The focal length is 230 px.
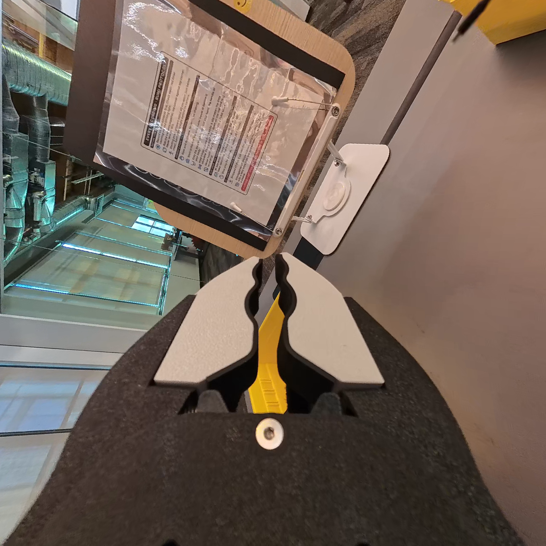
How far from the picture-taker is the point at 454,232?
285 millimetres

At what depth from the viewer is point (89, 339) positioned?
282.7 cm

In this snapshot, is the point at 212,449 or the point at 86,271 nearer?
the point at 212,449

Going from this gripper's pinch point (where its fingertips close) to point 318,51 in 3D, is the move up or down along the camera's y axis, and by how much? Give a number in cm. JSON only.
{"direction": "up", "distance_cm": 29.9}

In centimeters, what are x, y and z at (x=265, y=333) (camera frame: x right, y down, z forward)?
(-1.5, 11.6, 43.8)

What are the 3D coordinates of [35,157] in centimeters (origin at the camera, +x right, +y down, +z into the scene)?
(-324.5, -158.6, 313.6)

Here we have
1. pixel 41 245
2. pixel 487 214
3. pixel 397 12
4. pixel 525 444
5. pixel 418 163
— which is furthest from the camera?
pixel 41 245

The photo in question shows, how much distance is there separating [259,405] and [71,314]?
3.620m

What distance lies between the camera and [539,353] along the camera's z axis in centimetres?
20.2

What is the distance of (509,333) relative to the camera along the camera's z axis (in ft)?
0.724

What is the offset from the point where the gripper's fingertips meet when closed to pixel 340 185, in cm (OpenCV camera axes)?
(14.4, -17.6, 33.9)

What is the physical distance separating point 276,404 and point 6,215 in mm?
4010

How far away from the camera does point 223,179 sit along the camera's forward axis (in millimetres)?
380

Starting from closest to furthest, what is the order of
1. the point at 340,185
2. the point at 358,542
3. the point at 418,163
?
1. the point at 358,542
2. the point at 418,163
3. the point at 340,185

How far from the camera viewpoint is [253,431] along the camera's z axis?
50 mm

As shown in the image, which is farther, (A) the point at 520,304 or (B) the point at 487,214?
(B) the point at 487,214

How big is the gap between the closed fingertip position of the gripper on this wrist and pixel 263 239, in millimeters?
274

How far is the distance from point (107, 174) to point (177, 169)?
0.136 m

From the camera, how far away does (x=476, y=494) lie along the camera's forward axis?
45 mm

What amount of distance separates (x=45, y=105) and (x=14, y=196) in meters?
1.369

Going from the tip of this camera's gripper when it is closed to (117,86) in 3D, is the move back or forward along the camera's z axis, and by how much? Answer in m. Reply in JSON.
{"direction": "forward", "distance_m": 0.184}

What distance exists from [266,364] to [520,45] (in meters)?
0.582

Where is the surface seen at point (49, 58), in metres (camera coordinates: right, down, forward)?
(-3.128, -3.004, 3.207)

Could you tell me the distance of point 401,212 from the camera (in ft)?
1.168

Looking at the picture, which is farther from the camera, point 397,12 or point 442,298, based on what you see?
point 397,12

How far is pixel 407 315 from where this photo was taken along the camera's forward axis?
0.309 meters

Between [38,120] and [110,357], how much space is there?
3.268 meters
